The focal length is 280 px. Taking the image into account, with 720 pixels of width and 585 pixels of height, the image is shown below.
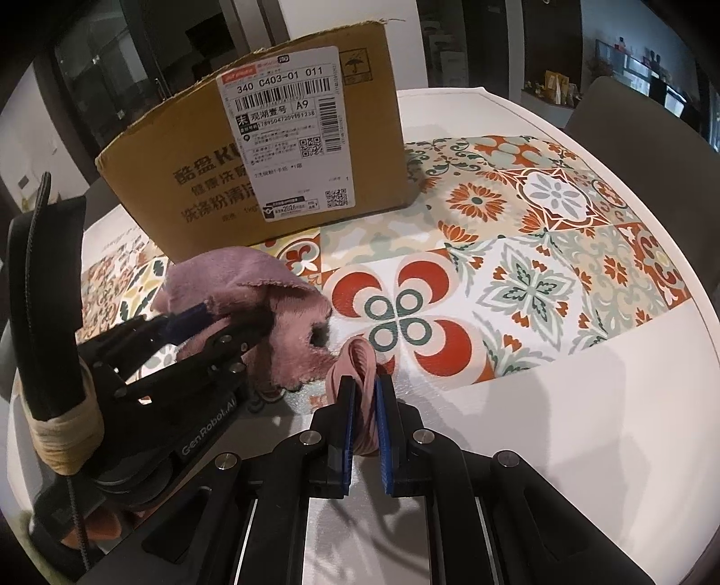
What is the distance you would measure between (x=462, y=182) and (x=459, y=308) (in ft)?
0.461

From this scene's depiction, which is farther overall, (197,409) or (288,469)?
(197,409)

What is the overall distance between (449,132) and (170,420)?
1.275 ft

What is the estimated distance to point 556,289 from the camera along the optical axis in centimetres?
15.2

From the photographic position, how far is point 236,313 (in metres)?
0.155

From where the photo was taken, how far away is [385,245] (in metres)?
0.197

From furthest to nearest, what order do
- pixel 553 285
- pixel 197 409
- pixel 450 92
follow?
pixel 450 92 → pixel 553 285 → pixel 197 409

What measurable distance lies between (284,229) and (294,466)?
192 mm

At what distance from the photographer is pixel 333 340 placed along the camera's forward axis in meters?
0.162

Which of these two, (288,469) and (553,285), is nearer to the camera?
(288,469)

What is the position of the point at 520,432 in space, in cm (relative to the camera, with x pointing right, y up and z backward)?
(7.9, -6.2, -11.4)

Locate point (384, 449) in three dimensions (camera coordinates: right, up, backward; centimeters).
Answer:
(0.6, -4.1, -7.4)

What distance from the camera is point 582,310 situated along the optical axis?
14.0cm

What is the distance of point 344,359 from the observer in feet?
0.431

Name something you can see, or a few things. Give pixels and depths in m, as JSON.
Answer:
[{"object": "white table", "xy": [584, 405], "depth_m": 0.111}, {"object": "mat", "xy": [540, 252], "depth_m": 0.170}, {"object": "cardboard box", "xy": [270, 157], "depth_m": 0.159}]

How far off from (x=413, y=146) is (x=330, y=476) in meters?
0.326

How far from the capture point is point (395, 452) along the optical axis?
7.1cm

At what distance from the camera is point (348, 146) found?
0.162 metres
